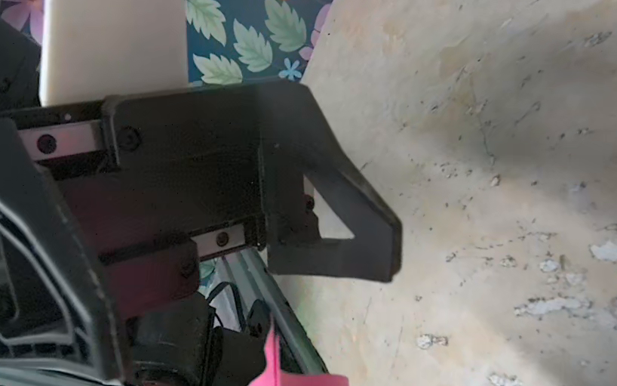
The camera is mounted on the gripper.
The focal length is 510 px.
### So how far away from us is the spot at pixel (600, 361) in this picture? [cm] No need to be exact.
22 centimetres

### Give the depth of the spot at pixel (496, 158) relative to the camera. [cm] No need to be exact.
32 centimetres

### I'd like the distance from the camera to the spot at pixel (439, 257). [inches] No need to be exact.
13 inches

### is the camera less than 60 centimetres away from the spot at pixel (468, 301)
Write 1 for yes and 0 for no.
1

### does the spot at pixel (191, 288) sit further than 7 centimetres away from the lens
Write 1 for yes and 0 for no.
1

